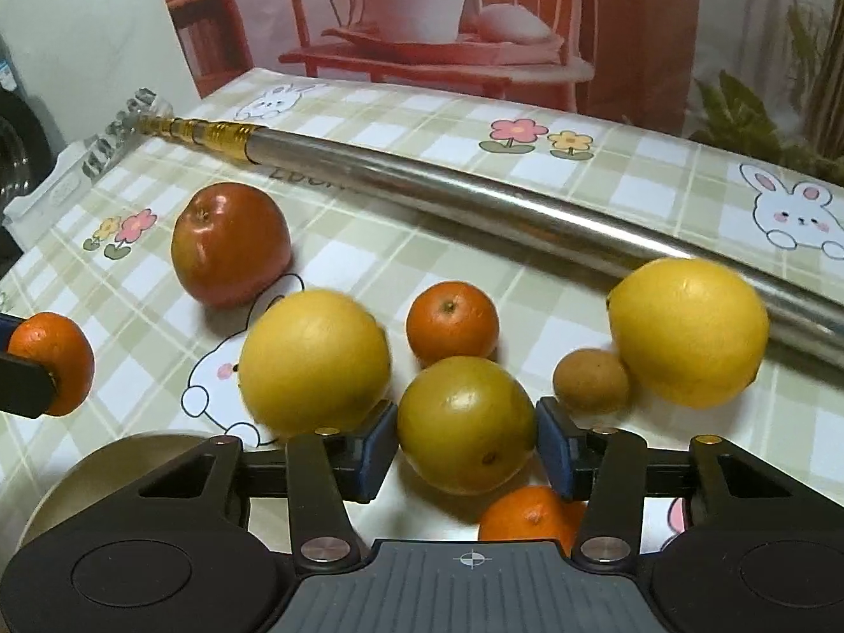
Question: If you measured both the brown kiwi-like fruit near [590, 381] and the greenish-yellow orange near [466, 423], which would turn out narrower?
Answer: brown kiwi-like fruit

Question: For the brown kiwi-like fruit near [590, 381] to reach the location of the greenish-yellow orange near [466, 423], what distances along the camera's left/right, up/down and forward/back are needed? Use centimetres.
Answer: 4.4 to the left, 0.4 down, 4.1 back

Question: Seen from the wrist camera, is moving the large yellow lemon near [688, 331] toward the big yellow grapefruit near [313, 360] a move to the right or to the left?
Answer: left

